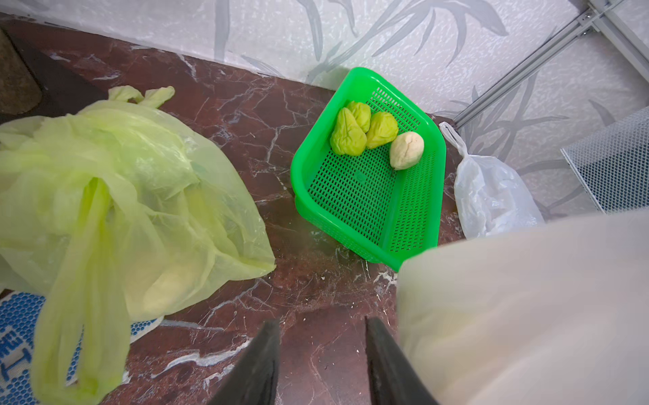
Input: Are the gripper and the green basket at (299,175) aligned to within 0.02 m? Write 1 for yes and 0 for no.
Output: 0
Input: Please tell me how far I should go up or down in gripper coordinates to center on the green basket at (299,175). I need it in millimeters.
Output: down by 24 mm
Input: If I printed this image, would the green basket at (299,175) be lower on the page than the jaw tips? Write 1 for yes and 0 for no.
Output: 0
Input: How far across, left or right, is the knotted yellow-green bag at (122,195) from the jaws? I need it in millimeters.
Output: left by 133 mm
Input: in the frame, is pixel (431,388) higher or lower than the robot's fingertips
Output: lower
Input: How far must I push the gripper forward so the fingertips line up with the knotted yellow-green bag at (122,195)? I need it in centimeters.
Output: roughly 7.3 cm
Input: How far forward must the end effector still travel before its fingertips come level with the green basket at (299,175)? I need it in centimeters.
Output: roughly 23.5 cm
